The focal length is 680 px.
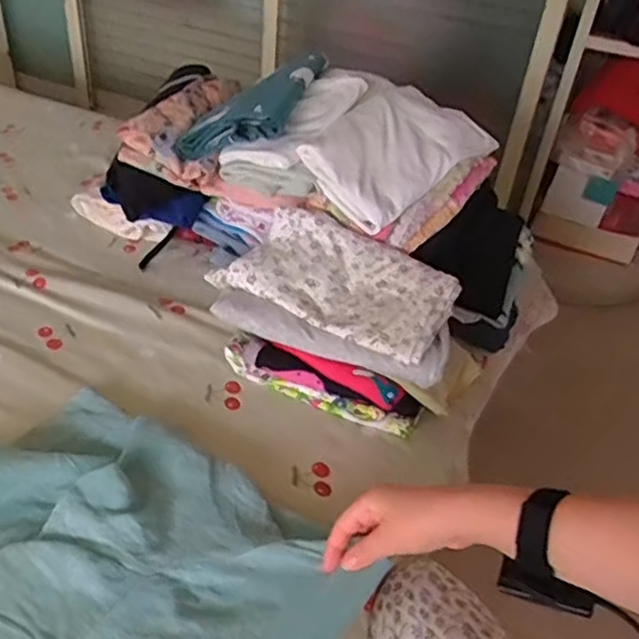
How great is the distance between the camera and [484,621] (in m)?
0.607

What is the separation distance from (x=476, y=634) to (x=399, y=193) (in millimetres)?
528

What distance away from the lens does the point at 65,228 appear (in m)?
1.067

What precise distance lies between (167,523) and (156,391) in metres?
0.201

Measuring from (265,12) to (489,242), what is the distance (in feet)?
3.966

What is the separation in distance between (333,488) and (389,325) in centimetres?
19.4

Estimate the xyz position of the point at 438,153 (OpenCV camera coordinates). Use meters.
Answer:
(0.160, -0.225, 0.924)

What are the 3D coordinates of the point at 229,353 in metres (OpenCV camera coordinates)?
(-0.109, 0.041, 0.814)

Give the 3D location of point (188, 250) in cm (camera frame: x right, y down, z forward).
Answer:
(-20.1, -10.6, 103.3)

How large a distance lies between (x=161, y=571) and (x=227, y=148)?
1.847ft

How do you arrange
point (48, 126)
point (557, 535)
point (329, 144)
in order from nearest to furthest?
point (557, 535) → point (329, 144) → point (48, 126)

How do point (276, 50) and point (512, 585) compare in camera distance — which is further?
point (276, 50)

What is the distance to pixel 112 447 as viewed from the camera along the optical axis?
2.316 feet

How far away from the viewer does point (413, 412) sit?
0.787m

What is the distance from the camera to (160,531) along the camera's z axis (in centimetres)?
62.0

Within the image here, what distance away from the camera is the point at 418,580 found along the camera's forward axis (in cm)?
64.1

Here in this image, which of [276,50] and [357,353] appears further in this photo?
[276,50]

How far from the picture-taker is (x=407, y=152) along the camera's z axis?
91.8 cm

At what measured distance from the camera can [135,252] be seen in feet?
3.397

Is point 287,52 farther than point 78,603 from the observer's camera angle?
Yes

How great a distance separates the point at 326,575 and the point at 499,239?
0.585m

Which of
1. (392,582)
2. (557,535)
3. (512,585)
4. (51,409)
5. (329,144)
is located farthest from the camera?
(329,144)

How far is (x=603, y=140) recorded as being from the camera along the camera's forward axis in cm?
184.1
